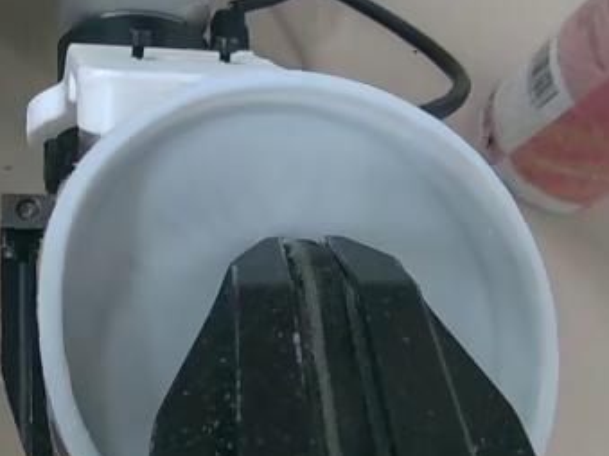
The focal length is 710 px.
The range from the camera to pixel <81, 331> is 8.6cm.
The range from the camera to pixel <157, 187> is 9.3cm.
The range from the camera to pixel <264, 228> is 10.1cm.
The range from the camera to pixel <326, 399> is 6.5cm.
